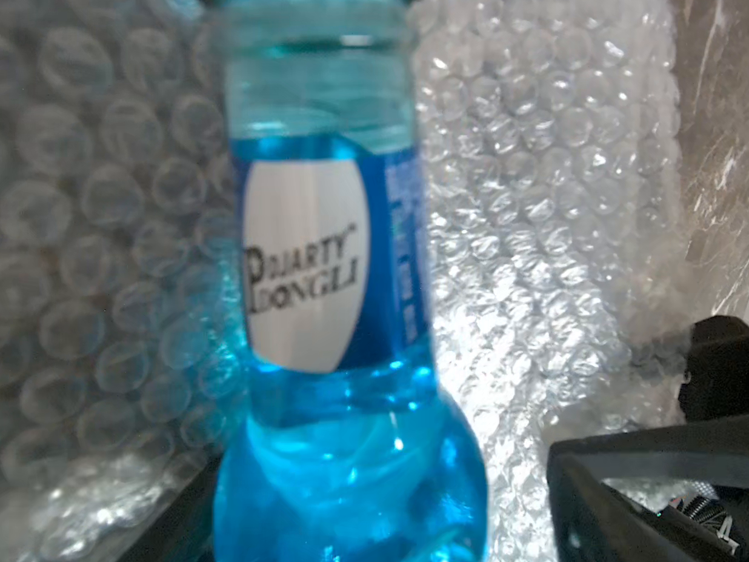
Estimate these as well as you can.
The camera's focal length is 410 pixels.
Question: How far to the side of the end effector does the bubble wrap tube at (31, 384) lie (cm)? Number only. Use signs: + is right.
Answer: -6.1

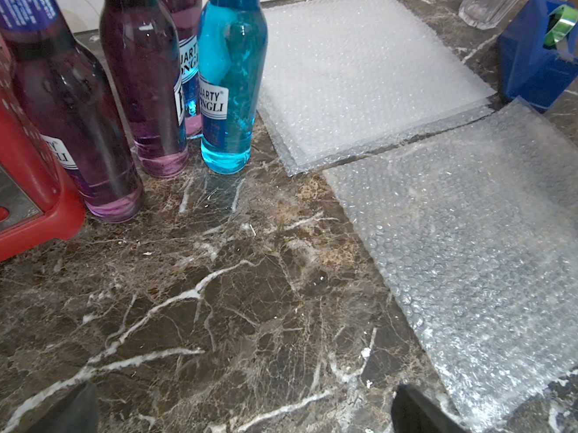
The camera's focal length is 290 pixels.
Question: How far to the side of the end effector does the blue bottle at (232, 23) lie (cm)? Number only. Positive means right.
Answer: -0.8

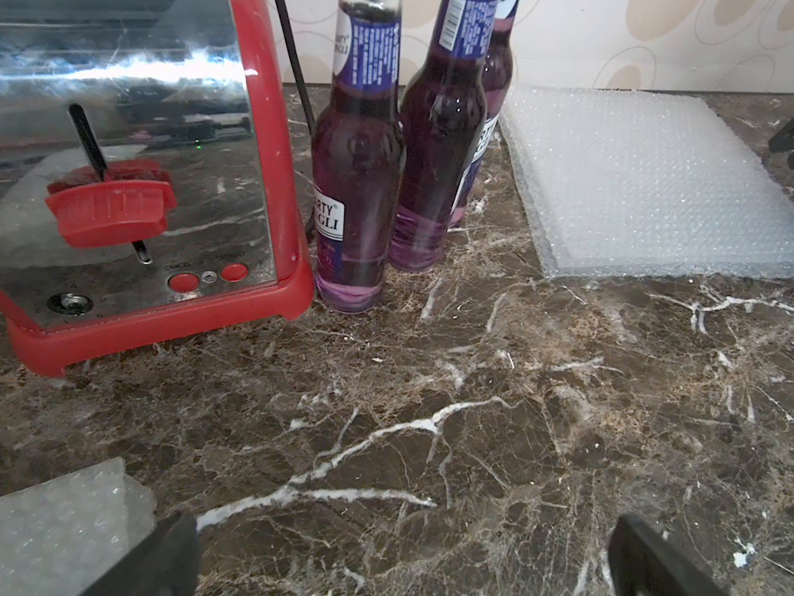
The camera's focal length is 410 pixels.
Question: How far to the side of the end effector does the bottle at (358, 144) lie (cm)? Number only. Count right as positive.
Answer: -2.3

